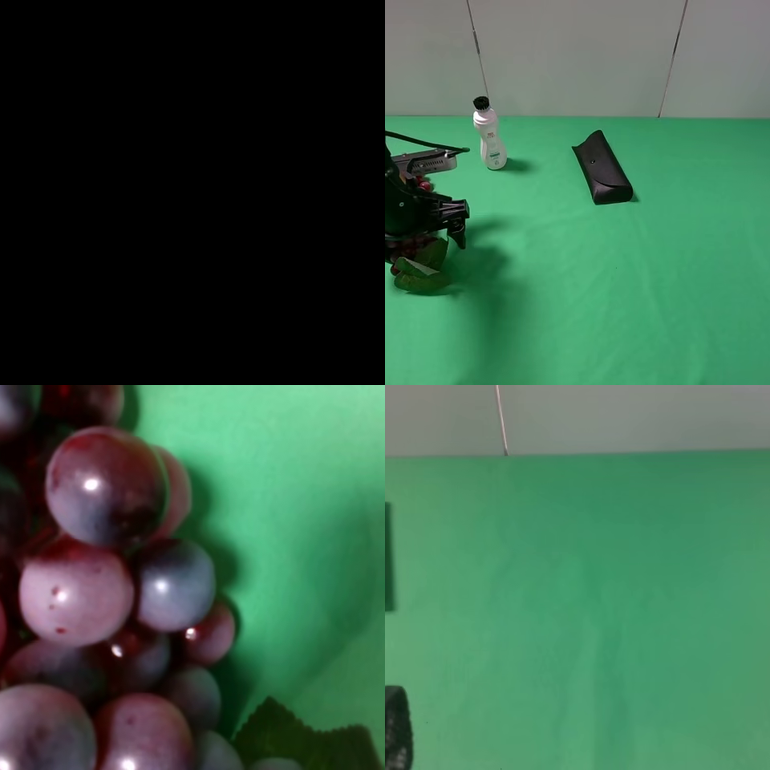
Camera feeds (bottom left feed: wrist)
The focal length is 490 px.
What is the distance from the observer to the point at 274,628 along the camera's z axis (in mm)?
113

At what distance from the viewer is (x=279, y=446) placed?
10.5 cm

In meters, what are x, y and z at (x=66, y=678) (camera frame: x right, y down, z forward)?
(-0.023, 0.018, 0.088)

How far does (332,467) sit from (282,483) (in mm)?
11

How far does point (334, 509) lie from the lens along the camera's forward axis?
10.8cm

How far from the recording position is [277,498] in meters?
0.107

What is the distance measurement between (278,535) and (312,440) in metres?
0.021

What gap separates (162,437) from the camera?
103 mm

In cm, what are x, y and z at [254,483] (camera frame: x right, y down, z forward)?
(1.3, -2.0, 10.6)

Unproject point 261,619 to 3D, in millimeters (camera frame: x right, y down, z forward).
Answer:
(16, 10, 112)

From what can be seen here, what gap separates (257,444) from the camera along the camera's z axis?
0.343 ft

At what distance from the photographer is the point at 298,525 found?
0.108 metres

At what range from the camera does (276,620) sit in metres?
0.112

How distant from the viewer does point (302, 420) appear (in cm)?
10.4
